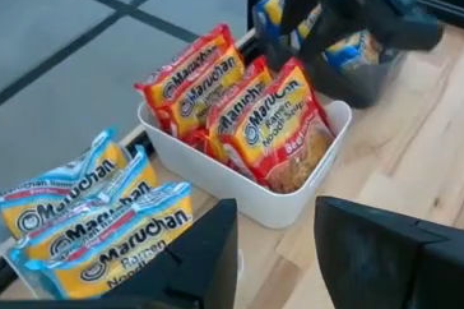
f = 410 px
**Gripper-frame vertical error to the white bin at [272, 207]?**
Move 13.5 cm down.

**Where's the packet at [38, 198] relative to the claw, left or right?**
Left, that's it.

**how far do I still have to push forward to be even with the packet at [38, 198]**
Approx. 21.4 cm.

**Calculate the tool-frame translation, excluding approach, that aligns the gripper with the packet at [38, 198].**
You'd move 17.9 cm left and 10.5 cm down.

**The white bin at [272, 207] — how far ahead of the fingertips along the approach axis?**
Roughly 25.5 cm ahead of the tips.

